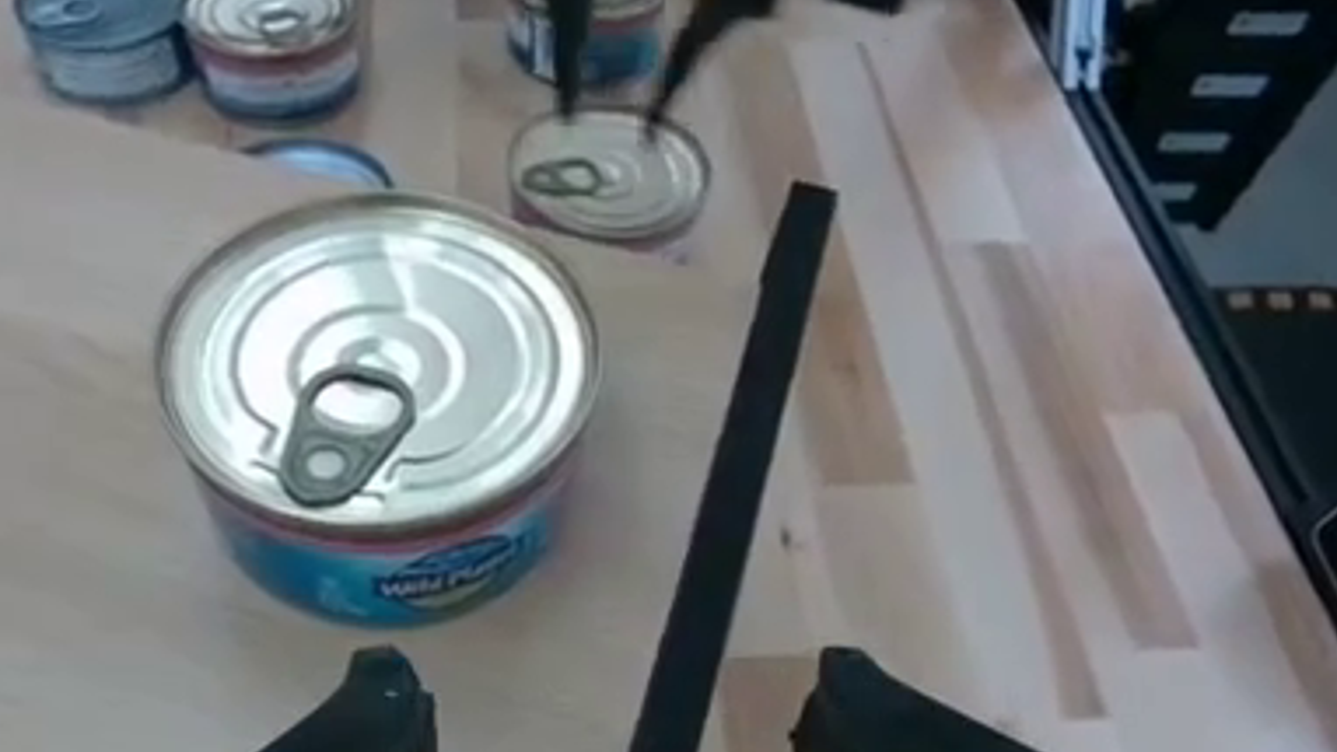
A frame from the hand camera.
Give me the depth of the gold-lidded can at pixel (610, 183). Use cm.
Around 49.9 centimeters.

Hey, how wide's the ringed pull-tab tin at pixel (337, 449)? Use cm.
Somewhere near 2.0 centimeters.

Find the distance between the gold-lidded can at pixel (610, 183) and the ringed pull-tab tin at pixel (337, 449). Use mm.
Roughly 331 millimeters in a straight line.

